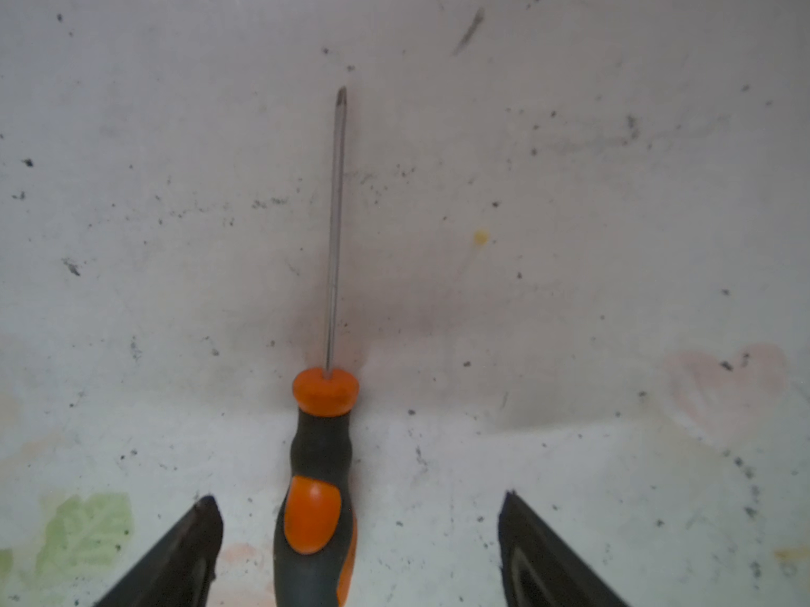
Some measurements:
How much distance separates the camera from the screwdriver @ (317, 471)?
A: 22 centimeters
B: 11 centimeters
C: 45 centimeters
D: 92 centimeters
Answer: B
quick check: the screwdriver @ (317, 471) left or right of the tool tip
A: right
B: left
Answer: B
